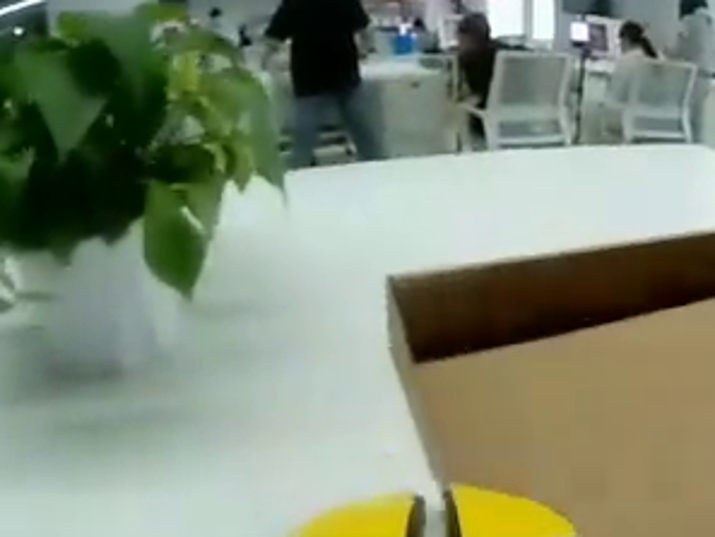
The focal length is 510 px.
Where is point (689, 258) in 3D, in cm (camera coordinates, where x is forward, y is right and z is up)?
(22.5, 17.2, 0.5)

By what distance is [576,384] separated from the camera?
7.52 inches

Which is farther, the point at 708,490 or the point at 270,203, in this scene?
the point at 270,203

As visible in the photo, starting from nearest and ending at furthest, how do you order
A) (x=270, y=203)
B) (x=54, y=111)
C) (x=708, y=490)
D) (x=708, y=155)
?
(x=708, y=490), (x=54, y=111), (x=270, y=203), (x=708, y=155)

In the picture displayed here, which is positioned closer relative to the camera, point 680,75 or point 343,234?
point 343,234

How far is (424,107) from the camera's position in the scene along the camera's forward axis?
9.539 feet

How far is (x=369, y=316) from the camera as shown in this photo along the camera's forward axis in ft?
1.510

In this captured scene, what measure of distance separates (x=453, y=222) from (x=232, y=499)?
1.516ft

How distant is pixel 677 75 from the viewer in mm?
2402

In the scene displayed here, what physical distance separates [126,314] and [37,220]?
124mm

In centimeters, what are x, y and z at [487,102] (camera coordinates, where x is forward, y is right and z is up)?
(251.8, 66.7, 87.9)

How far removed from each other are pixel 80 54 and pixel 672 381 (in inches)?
14.47

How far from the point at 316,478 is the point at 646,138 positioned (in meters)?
3.001

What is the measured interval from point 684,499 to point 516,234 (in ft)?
1.585

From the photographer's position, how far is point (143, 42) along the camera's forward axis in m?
0.279

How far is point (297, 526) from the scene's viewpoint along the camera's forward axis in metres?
0.261

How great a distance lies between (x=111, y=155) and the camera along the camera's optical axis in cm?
30.8

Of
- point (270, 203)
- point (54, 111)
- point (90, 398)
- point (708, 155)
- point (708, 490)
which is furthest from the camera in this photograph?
point (708, 155)

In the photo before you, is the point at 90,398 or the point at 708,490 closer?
the point at 708,490

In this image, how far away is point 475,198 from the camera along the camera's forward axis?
2.401ft

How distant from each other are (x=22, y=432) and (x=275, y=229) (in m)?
0.422

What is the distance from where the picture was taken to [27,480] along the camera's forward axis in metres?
0.290

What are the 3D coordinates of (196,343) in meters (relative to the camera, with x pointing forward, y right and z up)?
(0.440, -0.147, -0.066)
